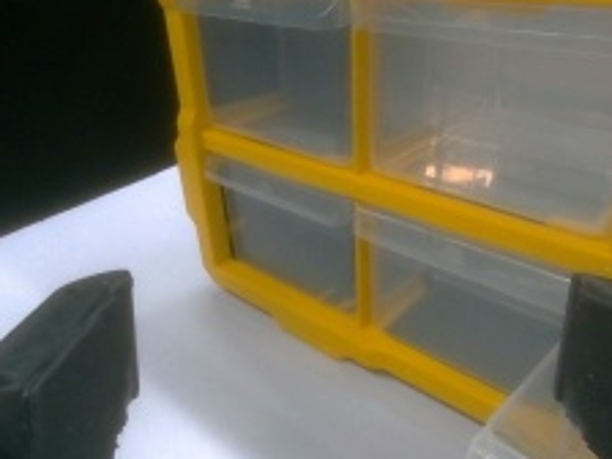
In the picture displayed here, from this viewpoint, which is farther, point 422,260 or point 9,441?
point 422,260

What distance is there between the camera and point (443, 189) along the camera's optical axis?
27.2cm

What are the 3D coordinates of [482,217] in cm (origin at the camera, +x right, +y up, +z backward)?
(7.5, 0.5, -25.5)

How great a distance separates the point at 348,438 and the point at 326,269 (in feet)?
0.326

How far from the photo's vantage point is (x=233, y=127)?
35.7 cm

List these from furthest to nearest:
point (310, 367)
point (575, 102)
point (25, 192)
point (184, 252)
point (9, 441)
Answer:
point (25, 192), point (184, 252), point (310, 367), point (575, 102), point (9, 441)

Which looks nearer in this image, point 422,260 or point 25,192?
point 422,260

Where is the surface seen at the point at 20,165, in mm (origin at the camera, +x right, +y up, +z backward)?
(-259, 58, -536)

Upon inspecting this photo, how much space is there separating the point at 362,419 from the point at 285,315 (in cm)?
8.7

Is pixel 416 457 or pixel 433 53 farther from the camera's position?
pixel 416 457

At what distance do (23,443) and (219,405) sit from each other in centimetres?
28.0

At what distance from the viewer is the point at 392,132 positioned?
0.919 feet

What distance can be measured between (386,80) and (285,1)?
5.9cm

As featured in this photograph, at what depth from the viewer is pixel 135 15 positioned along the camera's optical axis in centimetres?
56.6

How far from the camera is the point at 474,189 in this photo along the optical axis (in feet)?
0.860

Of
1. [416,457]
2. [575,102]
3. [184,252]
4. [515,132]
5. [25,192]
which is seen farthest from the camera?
[25,192]

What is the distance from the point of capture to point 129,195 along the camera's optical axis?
1.883 ft

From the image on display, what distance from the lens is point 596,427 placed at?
0.088m

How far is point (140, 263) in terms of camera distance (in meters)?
0.465

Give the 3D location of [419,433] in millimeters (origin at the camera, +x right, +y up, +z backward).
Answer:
(58, -105, -301)

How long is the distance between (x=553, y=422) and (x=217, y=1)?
0.246 meters

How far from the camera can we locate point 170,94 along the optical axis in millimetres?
615

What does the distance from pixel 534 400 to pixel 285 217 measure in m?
0.202
